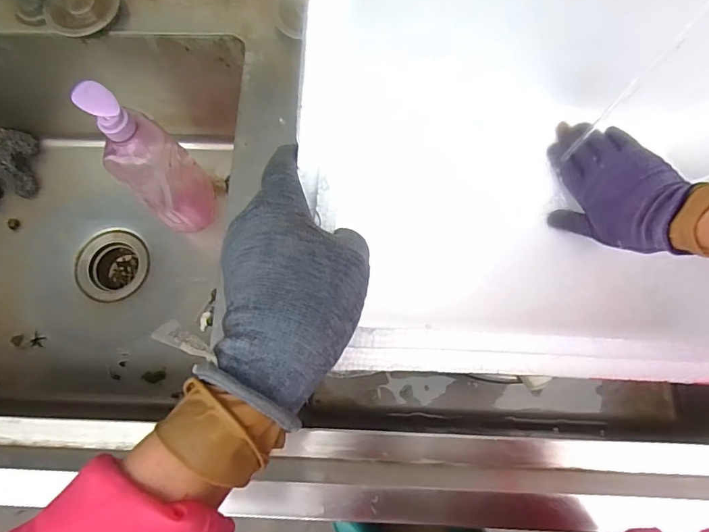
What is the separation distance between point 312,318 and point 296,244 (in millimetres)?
36

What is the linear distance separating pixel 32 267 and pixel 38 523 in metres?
0.688

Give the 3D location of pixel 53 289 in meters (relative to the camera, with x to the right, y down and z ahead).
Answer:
(-0.480, 0.038, 0.728)

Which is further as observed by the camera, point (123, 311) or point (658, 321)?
point (123, 311)

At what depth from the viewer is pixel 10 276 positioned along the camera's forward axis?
2.357ft

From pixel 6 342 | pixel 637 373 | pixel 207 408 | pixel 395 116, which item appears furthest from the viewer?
pixel 6 342

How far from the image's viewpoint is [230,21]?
21.10 inches

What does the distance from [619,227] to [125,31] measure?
1.893 ft

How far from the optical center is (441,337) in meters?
0.248

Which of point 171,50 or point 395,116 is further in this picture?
point 171,50

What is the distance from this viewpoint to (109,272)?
74.8 cm

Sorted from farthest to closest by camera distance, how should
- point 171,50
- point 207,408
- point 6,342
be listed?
1. point 6,342
2. point 171,50
3. point 207,408

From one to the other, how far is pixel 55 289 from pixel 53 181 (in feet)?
0.587

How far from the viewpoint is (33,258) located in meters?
0.730

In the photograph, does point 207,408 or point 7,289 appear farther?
point 7,289

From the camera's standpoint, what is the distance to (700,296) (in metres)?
0.462

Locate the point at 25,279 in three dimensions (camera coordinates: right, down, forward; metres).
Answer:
(-0.518, 0.020, 0.719)

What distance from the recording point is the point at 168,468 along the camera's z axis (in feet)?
0.574

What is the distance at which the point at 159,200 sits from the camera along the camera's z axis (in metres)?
0.657

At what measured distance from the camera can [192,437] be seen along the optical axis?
175 millimetres

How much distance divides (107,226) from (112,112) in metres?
0.341

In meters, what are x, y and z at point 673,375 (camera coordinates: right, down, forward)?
(0.186, 0.064, 0.271)

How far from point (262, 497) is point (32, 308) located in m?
0.464
